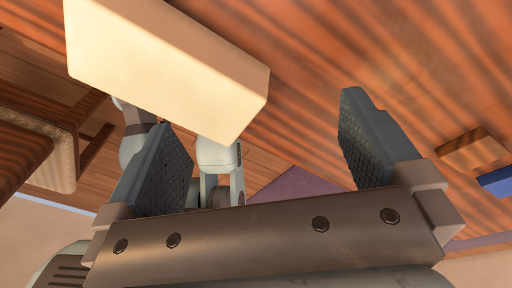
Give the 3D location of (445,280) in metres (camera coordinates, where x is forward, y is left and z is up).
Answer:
(0.047, -0.041, -0.029)

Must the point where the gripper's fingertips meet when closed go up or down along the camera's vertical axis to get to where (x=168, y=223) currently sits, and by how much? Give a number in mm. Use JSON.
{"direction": "down", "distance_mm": 33}

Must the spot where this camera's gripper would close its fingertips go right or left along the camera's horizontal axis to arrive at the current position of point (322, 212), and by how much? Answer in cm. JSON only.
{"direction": "right", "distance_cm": 1.8}

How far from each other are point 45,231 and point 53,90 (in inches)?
99.84

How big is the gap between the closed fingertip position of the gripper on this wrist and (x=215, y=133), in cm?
24.8

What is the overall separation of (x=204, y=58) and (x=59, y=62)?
5.150 feet

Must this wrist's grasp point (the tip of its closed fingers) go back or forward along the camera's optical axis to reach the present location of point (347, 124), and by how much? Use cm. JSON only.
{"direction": "back", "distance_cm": 2.3}

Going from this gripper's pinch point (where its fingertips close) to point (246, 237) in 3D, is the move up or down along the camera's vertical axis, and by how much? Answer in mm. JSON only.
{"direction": "down", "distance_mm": 34}

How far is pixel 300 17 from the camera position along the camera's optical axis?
31.7 centimetres

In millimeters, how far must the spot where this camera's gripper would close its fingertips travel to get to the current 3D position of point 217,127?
237

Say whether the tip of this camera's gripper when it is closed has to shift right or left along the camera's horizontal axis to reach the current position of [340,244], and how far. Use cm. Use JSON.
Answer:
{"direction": "right", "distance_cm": 2.1}

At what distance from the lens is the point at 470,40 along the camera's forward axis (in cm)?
31.9

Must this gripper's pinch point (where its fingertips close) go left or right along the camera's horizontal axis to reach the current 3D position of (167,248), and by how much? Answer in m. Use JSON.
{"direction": "left", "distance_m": 0.027}

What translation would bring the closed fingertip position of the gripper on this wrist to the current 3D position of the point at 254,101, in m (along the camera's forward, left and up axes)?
(0.181, 0.003, 0.053)

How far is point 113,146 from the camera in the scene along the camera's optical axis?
6.255ft

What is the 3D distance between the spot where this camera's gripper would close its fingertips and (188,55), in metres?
0.196

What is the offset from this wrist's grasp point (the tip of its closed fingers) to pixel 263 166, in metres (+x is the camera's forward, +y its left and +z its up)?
(1.790, -0.065, -0.205)

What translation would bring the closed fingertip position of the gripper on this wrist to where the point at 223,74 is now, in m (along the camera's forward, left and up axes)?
(0.160, 0.044, 0.085)

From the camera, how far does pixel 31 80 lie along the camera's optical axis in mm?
1446

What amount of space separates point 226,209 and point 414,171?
0.061 m
